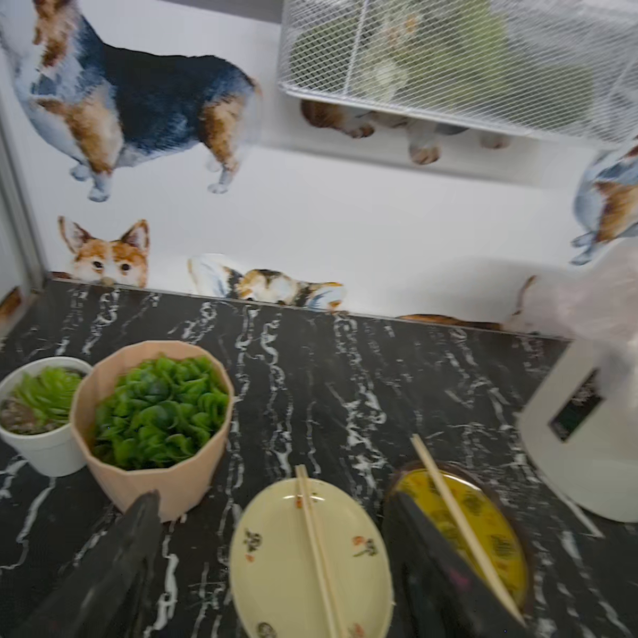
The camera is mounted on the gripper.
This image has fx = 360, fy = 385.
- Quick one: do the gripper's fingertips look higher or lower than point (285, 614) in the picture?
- higher
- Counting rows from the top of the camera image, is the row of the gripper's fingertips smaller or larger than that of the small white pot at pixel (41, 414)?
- larger
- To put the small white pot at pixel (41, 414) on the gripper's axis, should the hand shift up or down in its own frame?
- down
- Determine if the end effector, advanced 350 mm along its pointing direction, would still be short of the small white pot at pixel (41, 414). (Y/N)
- N
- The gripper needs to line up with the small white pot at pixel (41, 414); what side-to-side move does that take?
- left by 0.194 m
